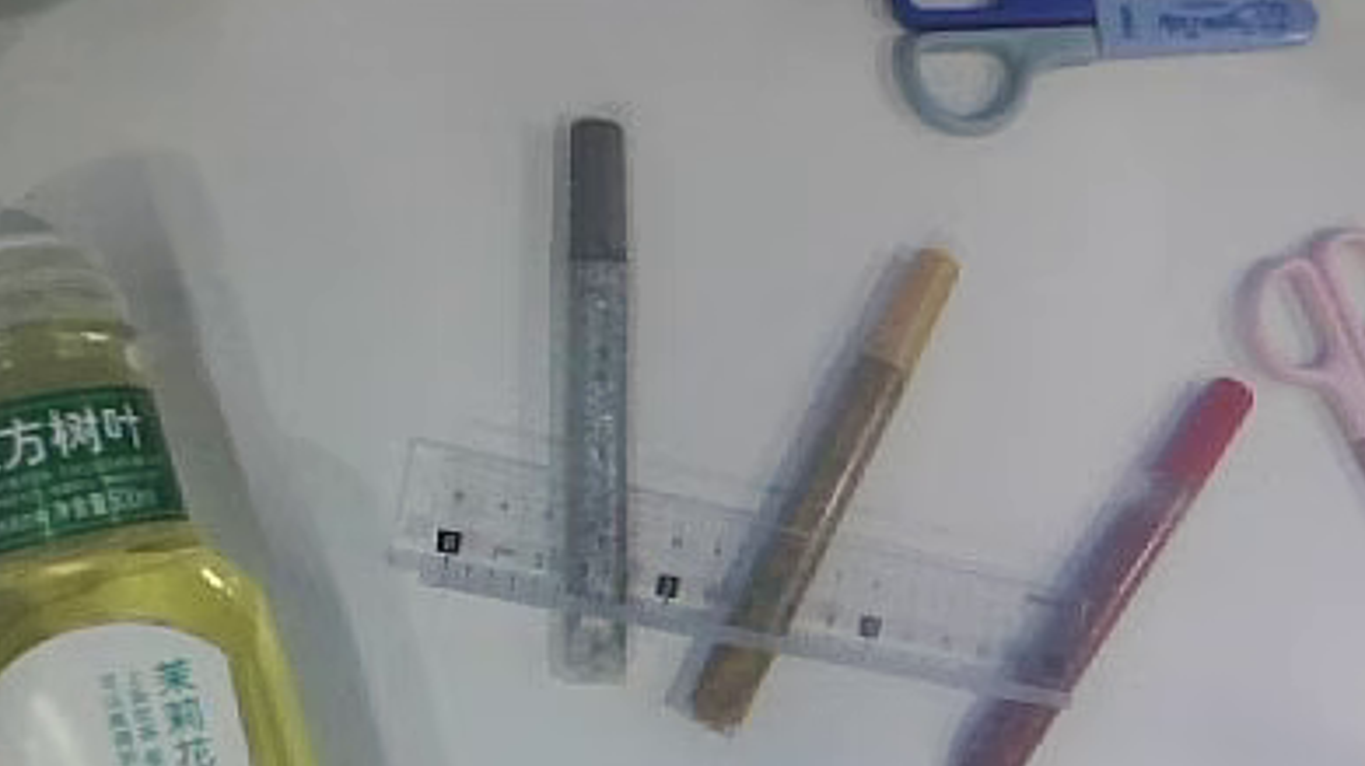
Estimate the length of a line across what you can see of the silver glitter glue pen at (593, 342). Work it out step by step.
Real size ≈ 13.0 cm
Edges: (593, 120), (593, 680)
Size in the image = 680 - 120 = 560 px
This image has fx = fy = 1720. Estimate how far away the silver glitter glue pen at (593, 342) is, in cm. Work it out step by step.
Distance = focal length × real size / size in the image = 1720 × 13.0 / 560 = 39.9 cm
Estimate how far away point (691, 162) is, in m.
0.417
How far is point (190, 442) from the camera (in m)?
0.378
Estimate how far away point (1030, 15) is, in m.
0.442
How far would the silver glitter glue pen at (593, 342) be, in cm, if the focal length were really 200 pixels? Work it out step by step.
Distance = focal length × real size / size in the image = 200 × 13.0 / 560 = 4.6 cm
